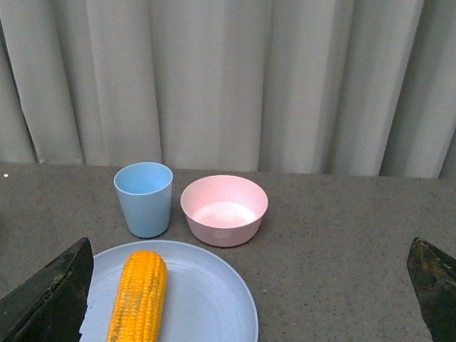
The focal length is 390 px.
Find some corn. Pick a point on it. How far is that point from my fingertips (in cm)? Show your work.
Where the fingertips would meet: pixel (241, 247), depth: about 10.0 cm
Corn: pixel (138, 305), depth: about 37.5 cm
Forward = object depth - fingertip depth = 37.5 - 10.0 = 27.5 cm
Right of the fingertips: about -7.9 cm
Down from the fingertips: about 11.9 cm
Total distance = sqrt(forward^2 + right^2 + down^2) = sqrt(27.5^2 + (-7.9)^2 + 11.9^2) = 31.0 cm
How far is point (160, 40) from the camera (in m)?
0.59
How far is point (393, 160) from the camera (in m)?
0.69
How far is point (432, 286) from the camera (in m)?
0.09
